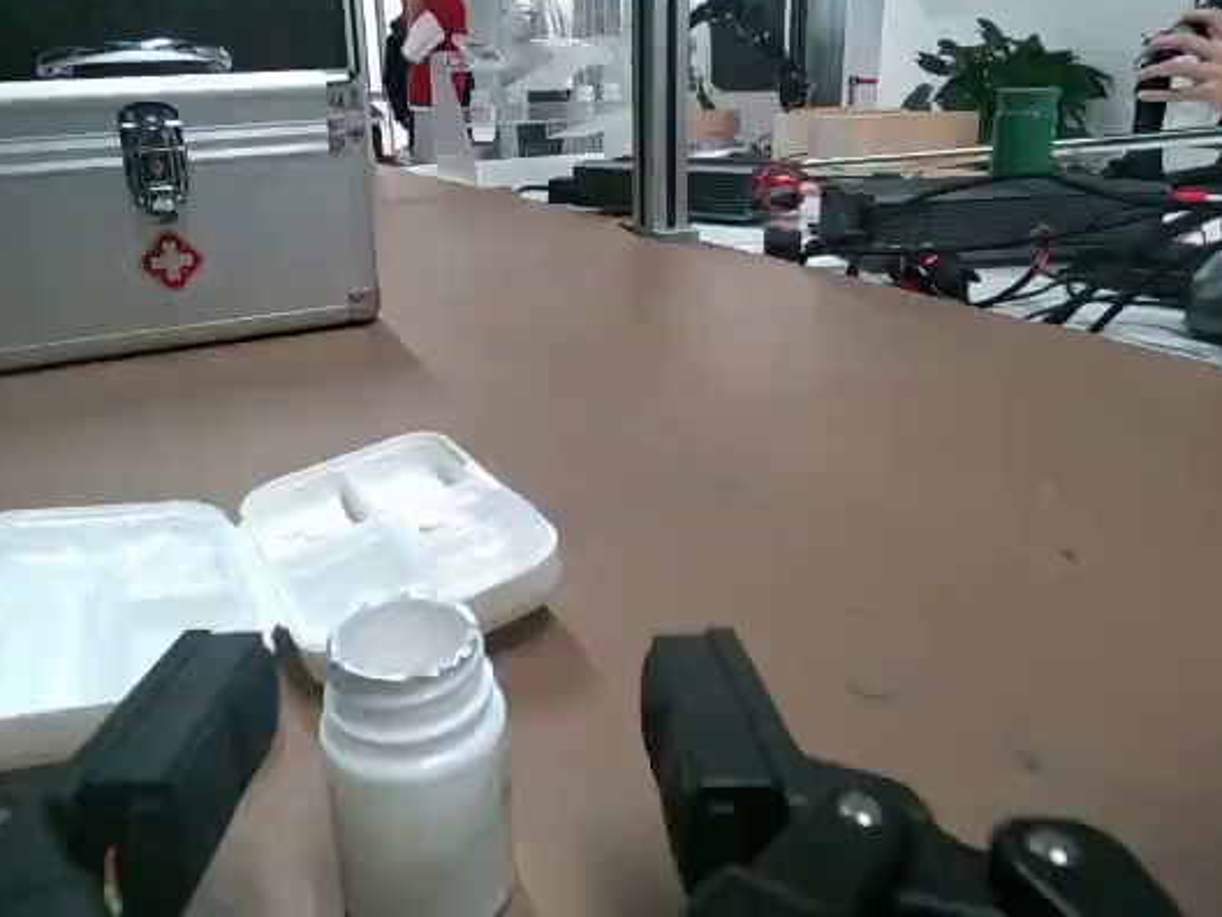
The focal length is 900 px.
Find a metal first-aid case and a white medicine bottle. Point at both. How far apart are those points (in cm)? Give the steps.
Metal first-aid case: pixel (142, 225), depth ≈ 51.0 cm
White medicine bottle: pixel (415, 746), depth ≈ 14.4 cm
Gap across the image ≈ 24.5 cm
Depth gap = 51.0 − 14.4 = 36.6 cm
Total distance = √(gap across the image² + depth gap²) = √(24.5² + 36.6²) = 44.0 cm
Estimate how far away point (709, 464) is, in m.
0.352
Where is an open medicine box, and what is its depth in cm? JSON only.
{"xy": [211, 582], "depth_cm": 25.5}
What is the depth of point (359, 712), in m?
0.146
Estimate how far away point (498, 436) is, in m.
0.389
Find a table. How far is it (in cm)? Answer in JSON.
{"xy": [880, 503], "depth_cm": 31.3}
